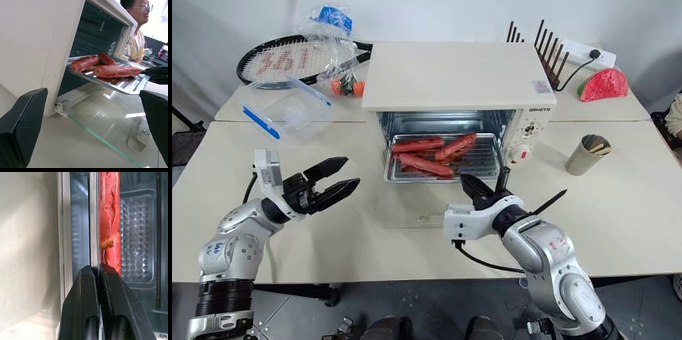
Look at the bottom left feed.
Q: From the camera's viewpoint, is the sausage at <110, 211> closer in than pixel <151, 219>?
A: yes
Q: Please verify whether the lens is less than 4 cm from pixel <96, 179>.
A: no
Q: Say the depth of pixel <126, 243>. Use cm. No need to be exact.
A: 36 cm
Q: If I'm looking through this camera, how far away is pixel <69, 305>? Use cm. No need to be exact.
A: 6 cm
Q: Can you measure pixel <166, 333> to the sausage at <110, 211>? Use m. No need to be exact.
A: 0.17 m
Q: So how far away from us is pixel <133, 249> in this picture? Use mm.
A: 359 mm
